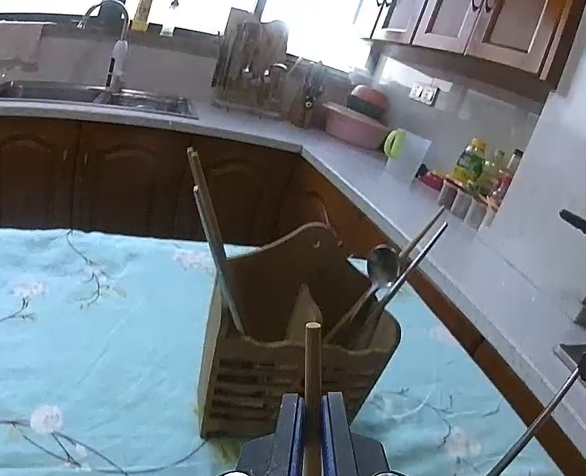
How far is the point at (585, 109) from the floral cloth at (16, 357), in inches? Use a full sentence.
The distance from the point at (585, 109) to the floral cloth at (16, 357) is 44.0 inches.
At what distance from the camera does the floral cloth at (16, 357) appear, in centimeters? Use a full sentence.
The camera is separated from the floral cloth at (16, 357) by 32.4 centimeters.
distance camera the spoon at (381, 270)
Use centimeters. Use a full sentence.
From the lens, the spoon at (381, 270) is about 35.3 centimeters away.
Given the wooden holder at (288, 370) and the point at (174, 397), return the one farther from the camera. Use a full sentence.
Depth comparison of the wooden holder at (288, 370) and the point at (174, 397): the farther is the point at (174, 397).
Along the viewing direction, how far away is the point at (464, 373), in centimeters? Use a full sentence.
The z-distance from the camera to the point at (464, 373) is 52.5 centimeters.
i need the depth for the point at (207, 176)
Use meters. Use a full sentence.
The depth of the point at (207, 176) is 1.305 meters.
